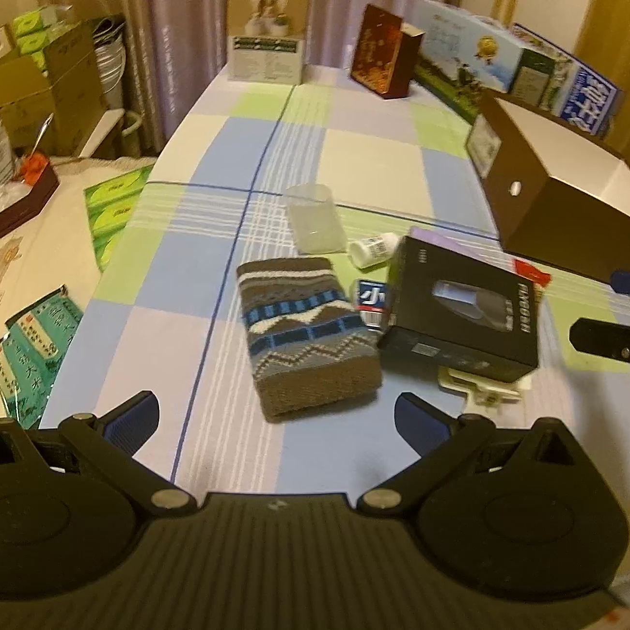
Q: camera to the knitted pouch located at [311, 348] distance pls
Report lengths in millimeters. Format: JSON
A: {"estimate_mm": 256}
Q: Let's figure out how wide the knitted pouch located at [311, 348] is. Report lengths in millimeters. Format: JSON
A: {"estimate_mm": 87}
Q: What's the depth of the black shaver box located at [465, 313] in this frame? Report lengths in millimeters. Format: JSON
A: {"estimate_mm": 231}
